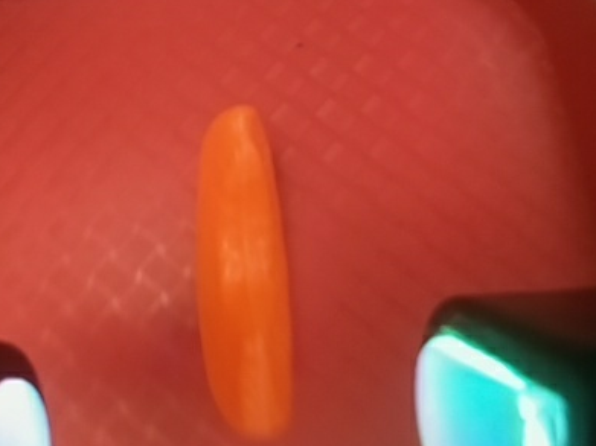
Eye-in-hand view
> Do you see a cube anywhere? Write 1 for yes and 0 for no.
0
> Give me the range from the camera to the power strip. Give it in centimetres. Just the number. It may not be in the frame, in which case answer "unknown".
unknown
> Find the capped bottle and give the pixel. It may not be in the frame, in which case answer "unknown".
unknown
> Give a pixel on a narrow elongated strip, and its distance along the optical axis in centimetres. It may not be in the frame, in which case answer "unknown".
244,270, 10.3 cm
